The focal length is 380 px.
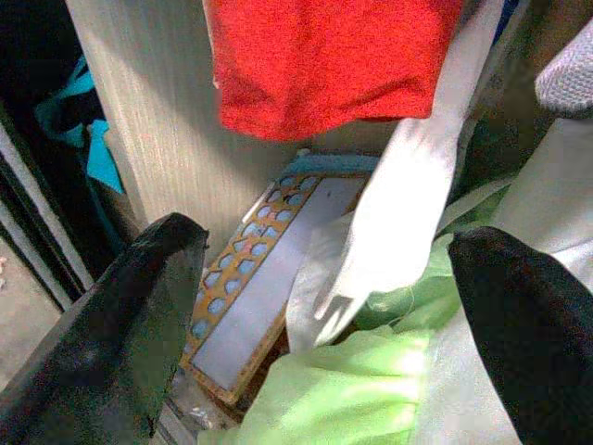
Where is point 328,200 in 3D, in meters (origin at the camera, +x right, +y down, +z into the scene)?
(0.053, -0.033, 0.612)

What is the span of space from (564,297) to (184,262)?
0.073 meters

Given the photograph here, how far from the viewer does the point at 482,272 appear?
0.088m

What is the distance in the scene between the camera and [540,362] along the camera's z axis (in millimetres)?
67

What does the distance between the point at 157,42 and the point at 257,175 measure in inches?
11.94

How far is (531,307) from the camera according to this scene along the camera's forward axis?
6.9 cm

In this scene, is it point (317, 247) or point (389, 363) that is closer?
point (389, 363)

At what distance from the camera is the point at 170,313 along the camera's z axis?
0.247 ft

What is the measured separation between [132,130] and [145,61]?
0.080m

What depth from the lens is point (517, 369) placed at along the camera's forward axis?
0.245 feet

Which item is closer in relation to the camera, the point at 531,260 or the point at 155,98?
the point at 531,260

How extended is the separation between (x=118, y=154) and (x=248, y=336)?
0.286m

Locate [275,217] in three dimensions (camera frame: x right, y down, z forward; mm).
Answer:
(-33, -6, 632)

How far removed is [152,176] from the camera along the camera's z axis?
1.658 feet

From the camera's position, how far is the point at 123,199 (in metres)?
0.552

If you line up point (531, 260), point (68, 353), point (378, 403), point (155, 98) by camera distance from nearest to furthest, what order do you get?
point (68, 353), point (531, 260), point (378, 403), point (155, 98)

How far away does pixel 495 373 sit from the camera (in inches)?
3.27

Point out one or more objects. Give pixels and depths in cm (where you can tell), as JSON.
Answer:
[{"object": "white plastic bag", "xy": [399, 214]}, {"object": "board", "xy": [268, 269], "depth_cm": 56.2}, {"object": "green cloth", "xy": [343, 388]}]
